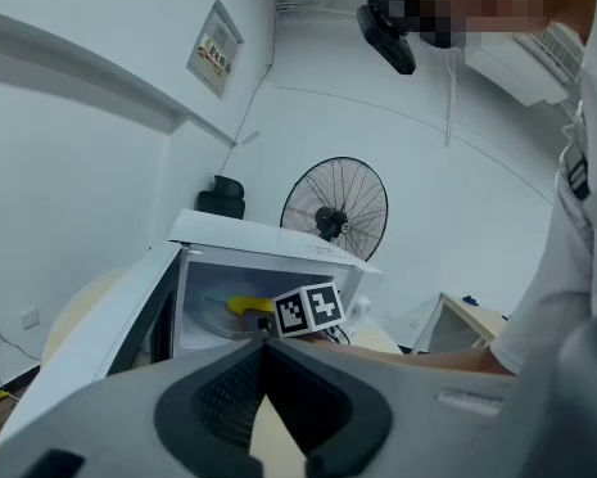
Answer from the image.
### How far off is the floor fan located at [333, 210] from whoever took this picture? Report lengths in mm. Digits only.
1152

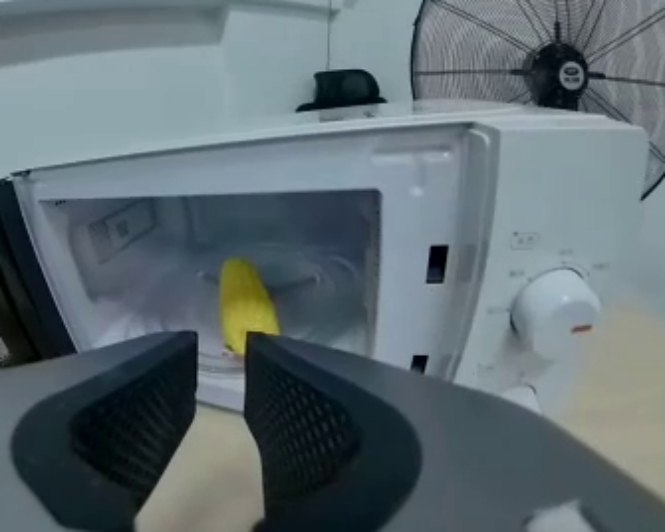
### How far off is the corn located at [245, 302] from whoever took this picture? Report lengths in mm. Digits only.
269

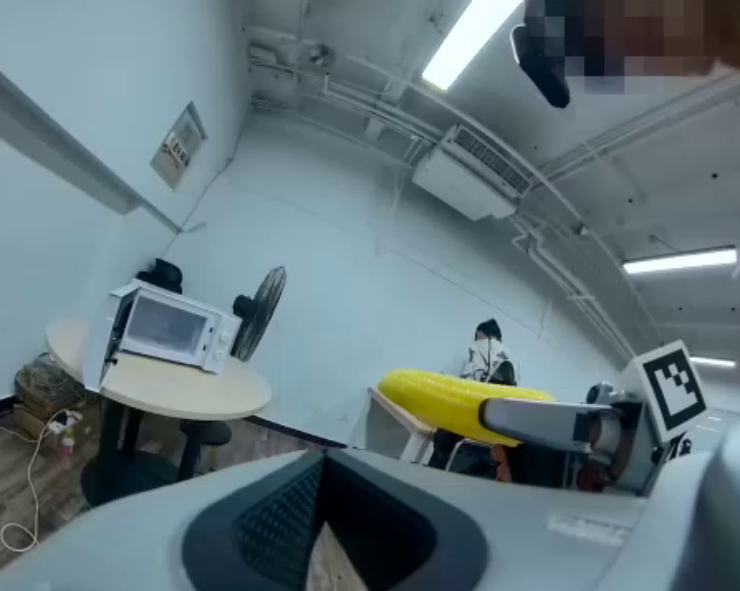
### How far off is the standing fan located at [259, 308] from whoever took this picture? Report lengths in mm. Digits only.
1671

